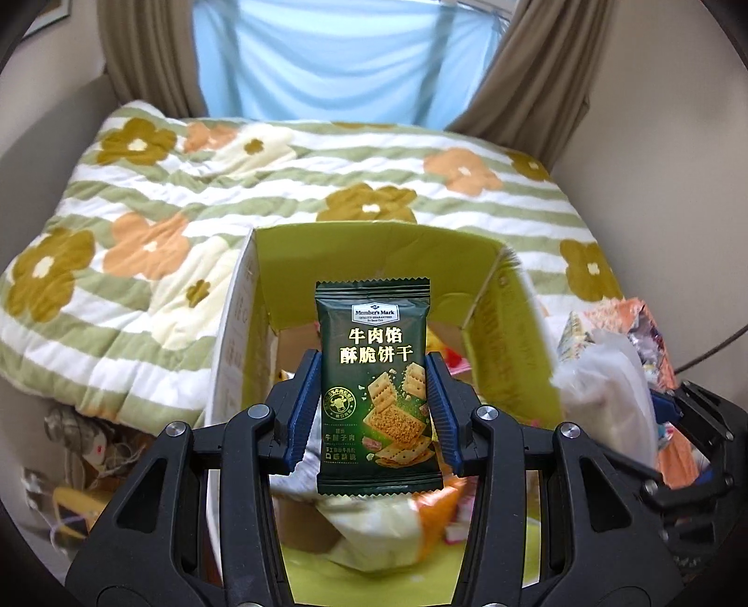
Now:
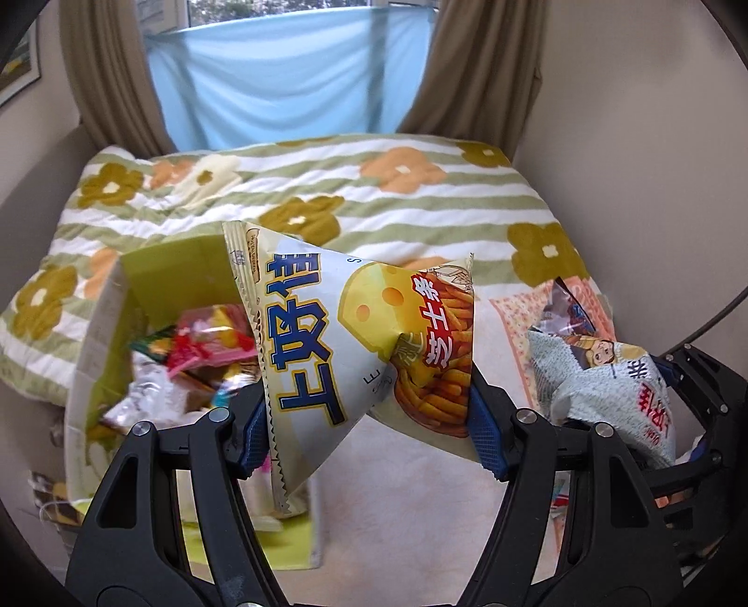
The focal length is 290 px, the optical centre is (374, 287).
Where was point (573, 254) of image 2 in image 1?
[610, 274]
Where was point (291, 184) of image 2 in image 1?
[354, 168]
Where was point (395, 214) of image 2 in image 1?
[466, 215]
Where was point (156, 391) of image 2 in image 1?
hidden
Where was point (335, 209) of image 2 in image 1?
[410, 202]
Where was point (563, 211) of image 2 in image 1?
[598, 232]
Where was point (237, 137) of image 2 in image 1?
[276, 109]
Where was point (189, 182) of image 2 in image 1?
[234, 149]
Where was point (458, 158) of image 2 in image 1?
[510, 167]
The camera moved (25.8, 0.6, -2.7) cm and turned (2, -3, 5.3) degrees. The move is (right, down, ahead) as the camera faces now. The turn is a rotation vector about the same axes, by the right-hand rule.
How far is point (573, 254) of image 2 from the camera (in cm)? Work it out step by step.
In image 1: (610, 274)
Lens distortion: too large to triangulate
Estimated depth ~ 82.4 cm
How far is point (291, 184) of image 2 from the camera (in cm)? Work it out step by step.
In image 1: (354, 168)
Lens distortion: too large to triangulate
Estimated depth ~ 102.9 cm
